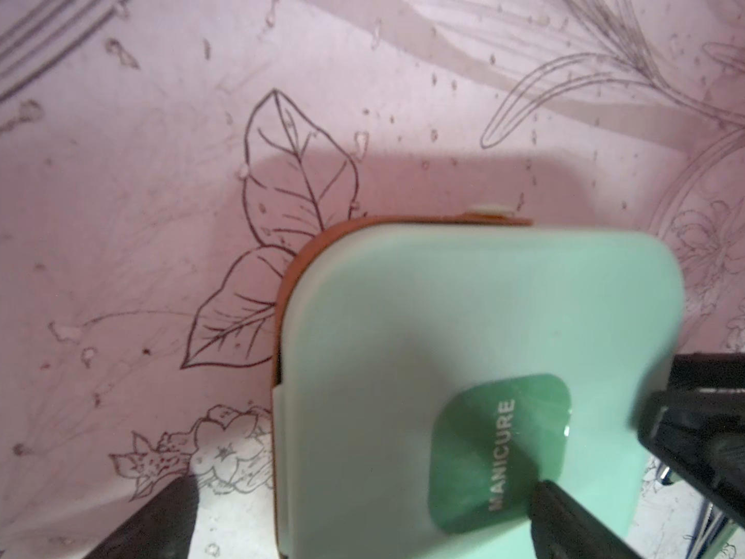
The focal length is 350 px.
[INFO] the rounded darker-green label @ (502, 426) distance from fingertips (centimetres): 4
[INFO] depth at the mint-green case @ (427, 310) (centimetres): 7
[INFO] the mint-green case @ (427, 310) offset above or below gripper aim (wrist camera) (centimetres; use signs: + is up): +5
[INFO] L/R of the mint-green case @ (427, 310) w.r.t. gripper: right
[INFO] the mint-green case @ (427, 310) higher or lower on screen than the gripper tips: higher
